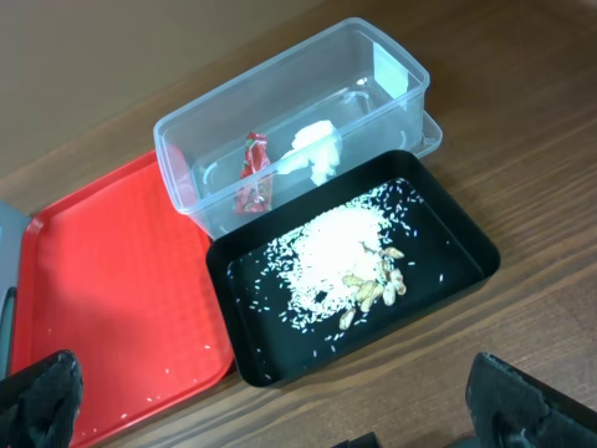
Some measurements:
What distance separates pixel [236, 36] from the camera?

Around 29.7 inches.

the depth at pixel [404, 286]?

16.5 inches.

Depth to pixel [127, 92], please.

29.7 inches from the camera.

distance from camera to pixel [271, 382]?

Around 15.7 inches.

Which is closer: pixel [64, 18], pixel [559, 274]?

The nearer one is pixel [559, 274].

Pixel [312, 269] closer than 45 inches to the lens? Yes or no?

yes

